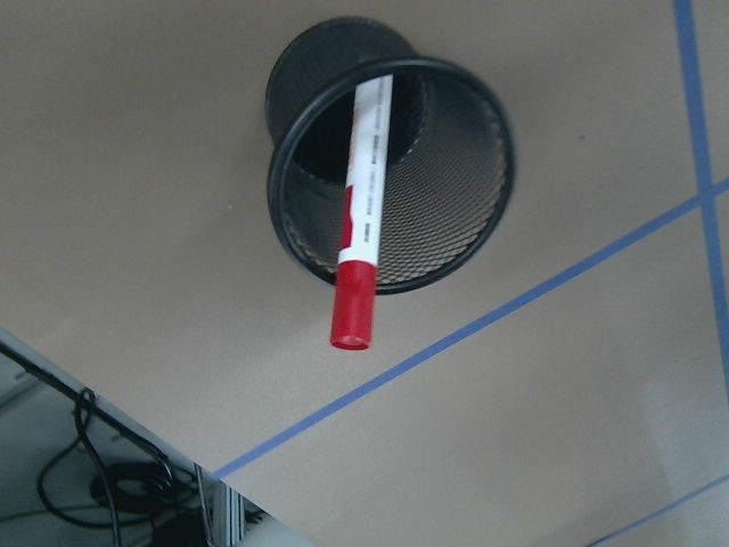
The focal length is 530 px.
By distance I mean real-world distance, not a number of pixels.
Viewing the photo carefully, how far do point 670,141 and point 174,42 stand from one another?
29.0cm

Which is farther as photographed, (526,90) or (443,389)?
(443,389)

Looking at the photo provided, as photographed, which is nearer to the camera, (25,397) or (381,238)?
(381,238)

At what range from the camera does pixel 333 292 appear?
1.120 feet

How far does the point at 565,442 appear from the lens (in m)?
0.488

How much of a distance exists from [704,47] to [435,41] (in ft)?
0.521

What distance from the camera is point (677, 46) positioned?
292 mm

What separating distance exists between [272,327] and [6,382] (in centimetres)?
120.9

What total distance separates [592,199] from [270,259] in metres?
0.209

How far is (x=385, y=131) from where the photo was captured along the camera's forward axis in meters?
0.186

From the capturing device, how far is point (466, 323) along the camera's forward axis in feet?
1.244

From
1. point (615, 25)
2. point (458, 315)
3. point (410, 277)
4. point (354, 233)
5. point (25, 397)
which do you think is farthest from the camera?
point (25, 397)

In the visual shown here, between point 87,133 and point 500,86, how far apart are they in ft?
0.700

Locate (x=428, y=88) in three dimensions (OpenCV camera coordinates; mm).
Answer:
(32, -93, 262)

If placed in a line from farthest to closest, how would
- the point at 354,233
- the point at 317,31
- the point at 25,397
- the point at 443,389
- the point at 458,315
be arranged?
the point at 25,397
the point at 443,389
the point at 458,315
the point at 317,31
the point at 354,233

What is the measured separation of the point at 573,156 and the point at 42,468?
1576 millimetres

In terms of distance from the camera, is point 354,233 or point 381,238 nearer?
point 354,233

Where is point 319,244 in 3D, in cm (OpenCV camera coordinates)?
(-2.0, -1.4, 22.9)

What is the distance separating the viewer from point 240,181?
0.288 metres

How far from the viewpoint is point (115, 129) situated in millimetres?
259

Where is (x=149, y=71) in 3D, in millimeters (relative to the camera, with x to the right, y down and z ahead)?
(-101, -96, 248)

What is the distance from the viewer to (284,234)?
0.640 ft

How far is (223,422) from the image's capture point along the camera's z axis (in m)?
0.386
